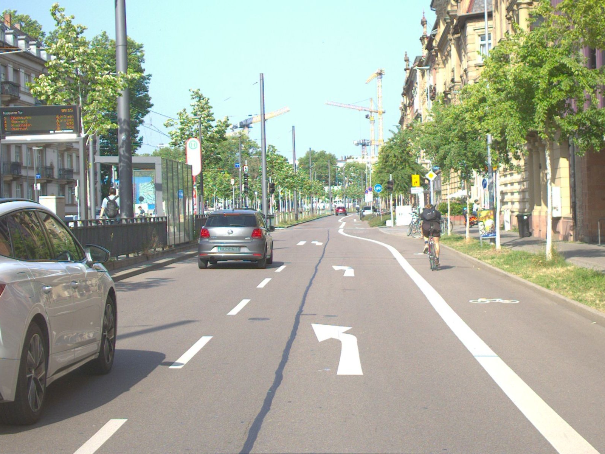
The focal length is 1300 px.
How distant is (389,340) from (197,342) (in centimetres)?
224

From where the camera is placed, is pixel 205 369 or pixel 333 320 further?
pixel 333 320

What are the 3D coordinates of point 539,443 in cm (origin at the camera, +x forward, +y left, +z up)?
(856, -157, -142)

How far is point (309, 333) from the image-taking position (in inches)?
625

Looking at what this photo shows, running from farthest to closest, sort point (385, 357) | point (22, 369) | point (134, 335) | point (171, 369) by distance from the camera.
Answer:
point (134, 335) > point (385, 357) > point (171, 369) > point (22, 369)

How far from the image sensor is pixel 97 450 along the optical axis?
327 inches

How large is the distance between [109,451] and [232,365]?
4.43 meters

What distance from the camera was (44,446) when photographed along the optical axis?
8.42 m

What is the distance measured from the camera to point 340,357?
1348cm

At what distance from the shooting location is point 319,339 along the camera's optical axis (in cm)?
1517

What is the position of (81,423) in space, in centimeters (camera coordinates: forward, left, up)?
(930, 159, -140)

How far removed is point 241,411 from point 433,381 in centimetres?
239

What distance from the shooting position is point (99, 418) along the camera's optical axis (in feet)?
31.4

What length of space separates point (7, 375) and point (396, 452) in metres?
2.47

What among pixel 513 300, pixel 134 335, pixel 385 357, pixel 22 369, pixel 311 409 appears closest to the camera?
pixel 22 369

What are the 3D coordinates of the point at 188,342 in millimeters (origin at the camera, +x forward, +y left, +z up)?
(14700, 1294, -1305)

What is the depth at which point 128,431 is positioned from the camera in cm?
903

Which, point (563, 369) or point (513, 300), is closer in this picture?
point (563, 369)

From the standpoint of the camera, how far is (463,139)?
3926 centimetres

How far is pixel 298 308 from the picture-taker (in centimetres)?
1956

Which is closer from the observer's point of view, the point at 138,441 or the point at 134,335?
the point at 138,441

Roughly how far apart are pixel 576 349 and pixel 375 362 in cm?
255

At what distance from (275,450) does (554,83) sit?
20142 mm
